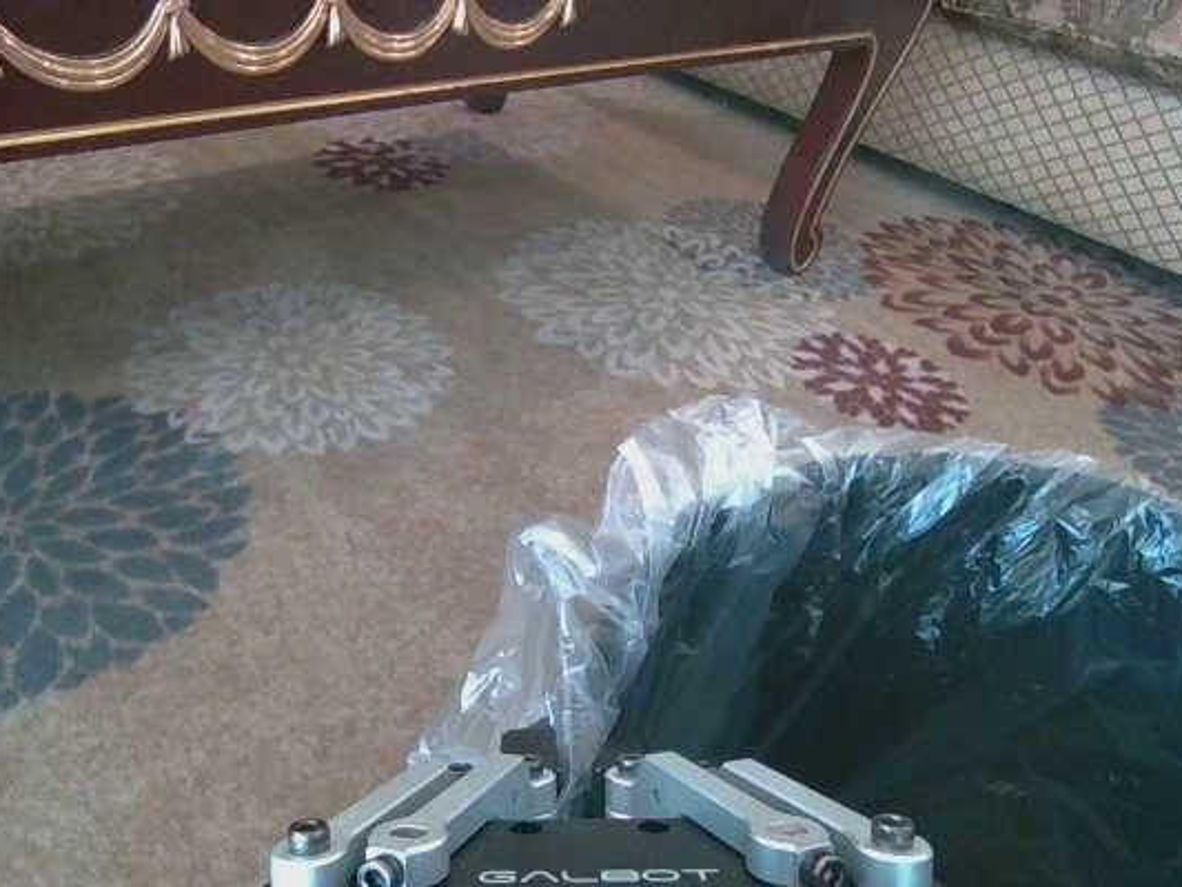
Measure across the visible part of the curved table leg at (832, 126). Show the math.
Real span ≈ 7.4 cm
Edges: (807, 115), (858, 138)
Span in the image = √((858 − 807)² + (138 − 115)²) = 56 px
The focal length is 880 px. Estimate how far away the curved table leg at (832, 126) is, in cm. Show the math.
Distance = focal length × real span / span in the image = 880 × 7.4 / 56 = 116.3 cm
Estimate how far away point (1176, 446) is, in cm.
103.5
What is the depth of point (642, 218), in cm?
132.0
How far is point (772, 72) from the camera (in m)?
1.677
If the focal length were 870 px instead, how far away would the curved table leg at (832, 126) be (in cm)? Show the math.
Distance = focal length × real span / span in the image = 870 × 7.4 / 56 = 115.0 cm
